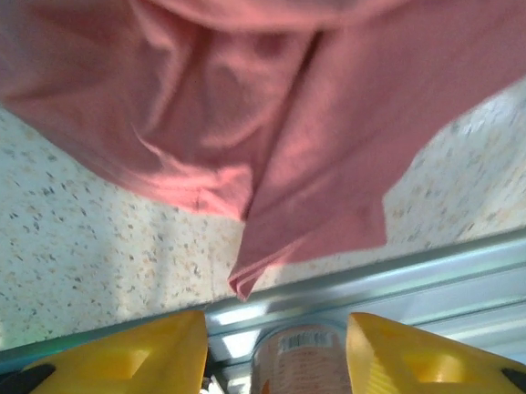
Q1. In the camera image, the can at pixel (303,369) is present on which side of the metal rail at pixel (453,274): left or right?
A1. Left.

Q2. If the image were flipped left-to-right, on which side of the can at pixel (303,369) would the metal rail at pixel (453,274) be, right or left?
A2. Left.

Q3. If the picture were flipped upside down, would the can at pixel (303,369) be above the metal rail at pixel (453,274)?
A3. Yes.

